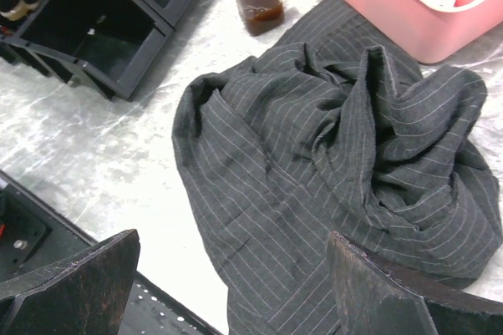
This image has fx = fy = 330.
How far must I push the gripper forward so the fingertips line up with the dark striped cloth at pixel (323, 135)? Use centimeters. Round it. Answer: Roughly 17cm.
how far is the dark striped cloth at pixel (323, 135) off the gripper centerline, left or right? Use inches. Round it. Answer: Right 3in.
